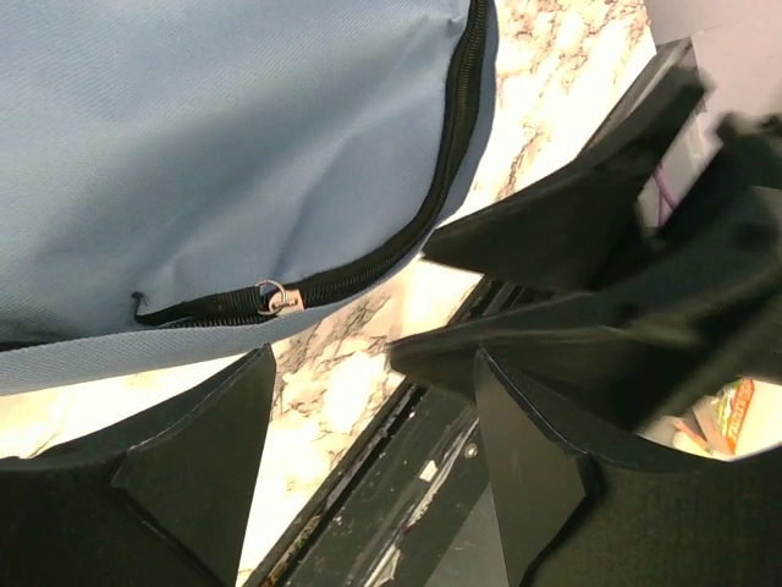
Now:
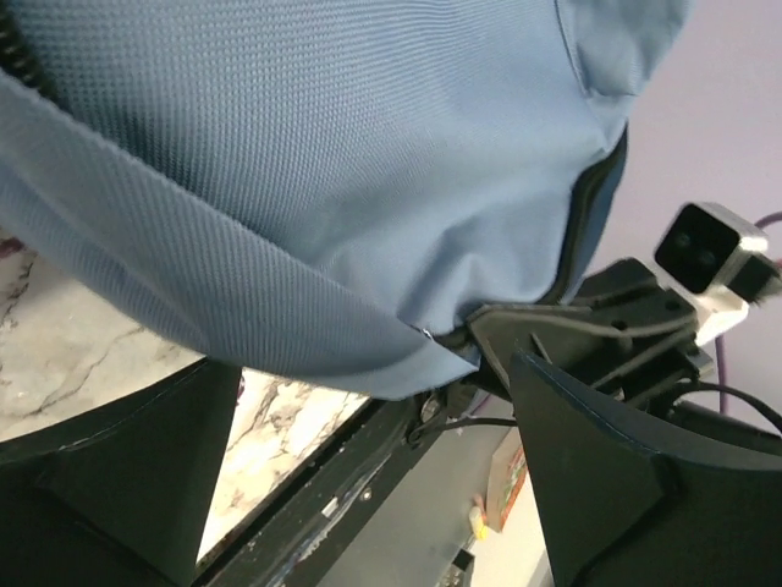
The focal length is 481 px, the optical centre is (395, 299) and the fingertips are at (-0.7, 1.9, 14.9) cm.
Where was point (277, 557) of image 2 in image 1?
[381, 525]
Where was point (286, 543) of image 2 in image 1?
[385, 512]
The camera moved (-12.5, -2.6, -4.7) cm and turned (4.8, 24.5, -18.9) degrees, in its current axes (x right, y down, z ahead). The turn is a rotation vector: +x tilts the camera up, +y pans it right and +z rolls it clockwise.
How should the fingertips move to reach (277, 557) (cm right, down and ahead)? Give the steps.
In image 1: (381, 525)
Lens distortion: small
Corrected for the turn = (381, 525) rotated by (-4.8, -24.5, 18.9) degrees = (55, 558)
Parallax in x = 55 - 277 = -222 px
Pixels from centre = 55 - 395 = -340 px
Depth = (focal length * move right - pixels from centre * move ahead) / parallax = (481 * (-12.5) - (-340) * (-4.7)) / (-222) = (-6012.5 - 1598) / (-222) = -7610.5 / (-222) = 34.3 cm
Right of the camera: about -8.5 cm
Down from the camera: about 18.6 cm
Offset = (right, down, depth) - fingertips = (-8.5, 18.6, 34.3) - (-0.7, 1.9, 14.9) = (-7.8, 16.7, 19.4) cm
Between the fingers? no
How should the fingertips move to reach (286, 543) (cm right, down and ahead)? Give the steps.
In image 1: (385, 512)
Lens distortion: small
Corrected for the turn = (385, 512) rotated by (-4.8, -24.5, 18.9) degrees = (67, 542)
Parallax in x = 67 - 286 = -219 px
Pixels from centre = 67 - 395 = -328 px
Depth = (focal length * move right - pixels from centre * move ahead) / parallax = (481 * (-12.5) - (-328) * (-4.7)) / (-219) = (-6012.5 - 1541.6) / (-219) = -7554.1 / (-219) = 34.5 cm
Right of the camera: about -7.9 cm
Down from the camera: about 17.7 cm
Offset = (right, down, depth) - fingertips = (-7.9, 17.7, 34.5) - (-0.7, 1.9, 14.9) = (-7.2, 15.8, 19.6) cm
Between the fingers? no
